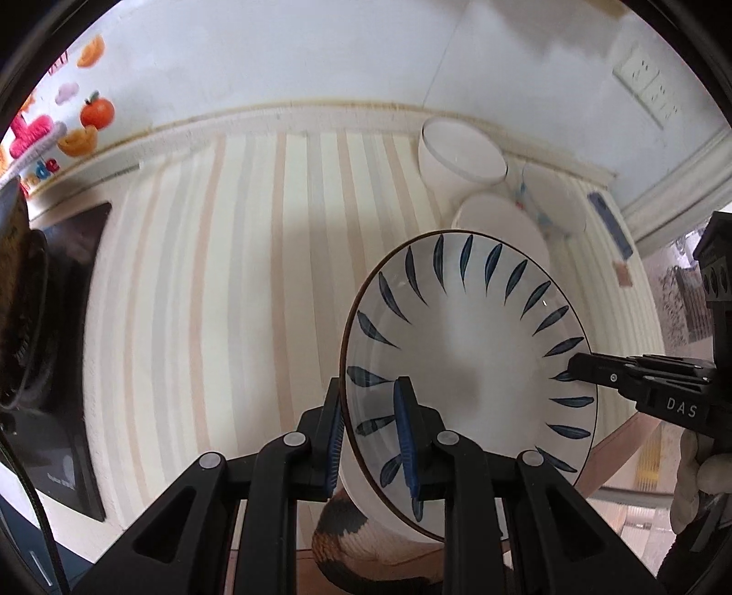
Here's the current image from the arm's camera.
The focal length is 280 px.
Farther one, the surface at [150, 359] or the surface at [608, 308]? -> surface at [608, 308]
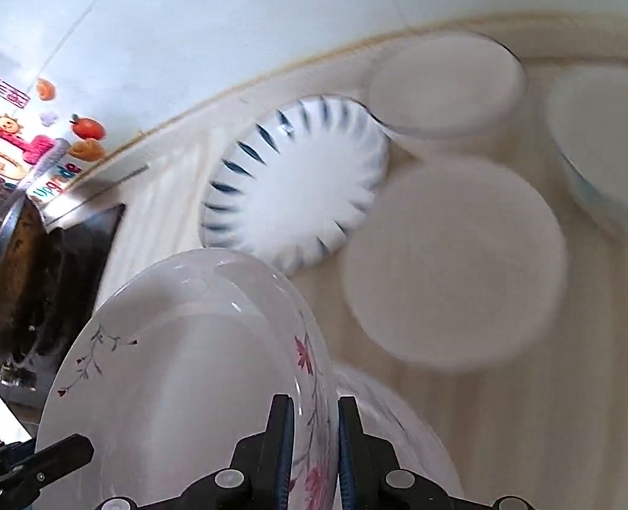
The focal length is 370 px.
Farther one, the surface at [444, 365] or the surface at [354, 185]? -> surface at [354, 185]
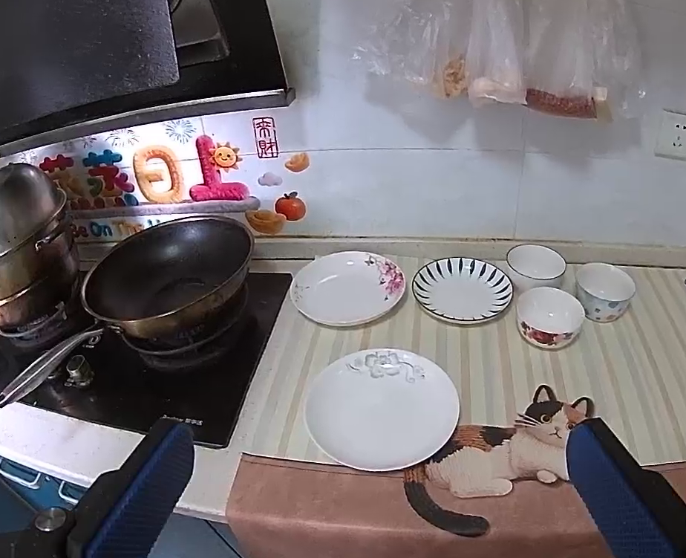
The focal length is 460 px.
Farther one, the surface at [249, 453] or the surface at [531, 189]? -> surface at [531, 189]
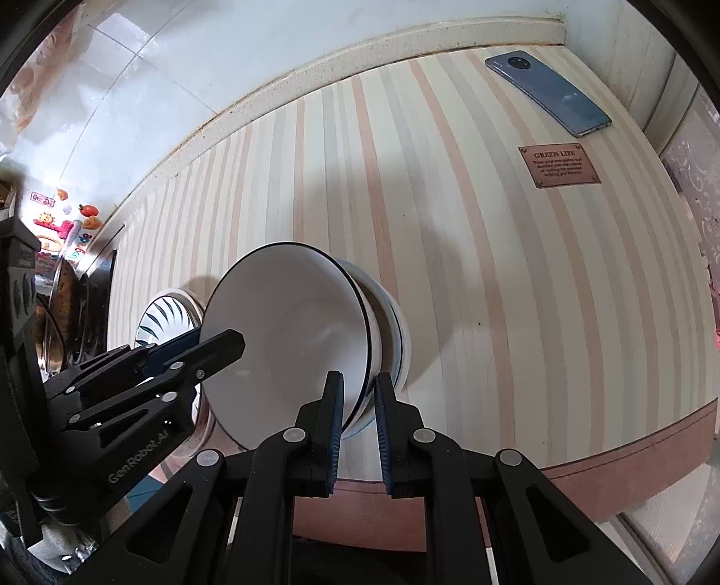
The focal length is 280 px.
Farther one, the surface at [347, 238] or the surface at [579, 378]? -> surface at [347, 238]
